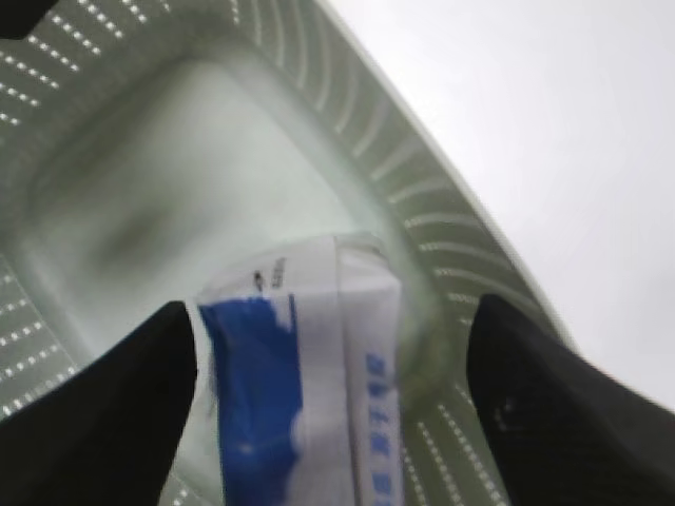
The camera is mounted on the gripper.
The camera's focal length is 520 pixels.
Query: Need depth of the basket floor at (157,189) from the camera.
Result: That's 23.6 cm.
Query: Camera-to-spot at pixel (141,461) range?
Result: I'd estimate 9.1 cm.
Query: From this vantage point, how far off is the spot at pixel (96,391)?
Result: About 8.1 cm.
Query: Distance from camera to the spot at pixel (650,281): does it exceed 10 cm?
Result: Yep.
